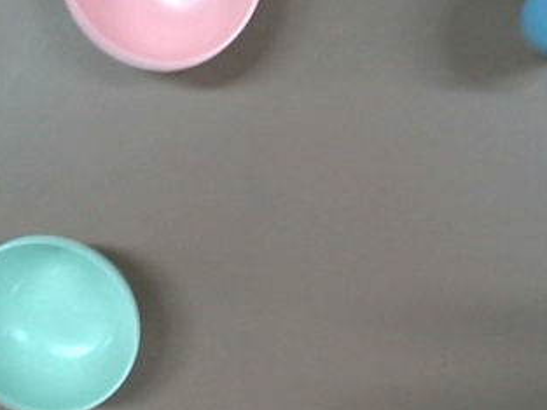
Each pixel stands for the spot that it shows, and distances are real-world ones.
spatial distance the point at (470,325) to the point at (408,61): 211 mm
distance between the point at (207,274) and the point at (263,238): 53 mm
the point at (408,61) camera depth: 518 mm
true distance the point at (504,293) to the point at (283,281): 175 mm
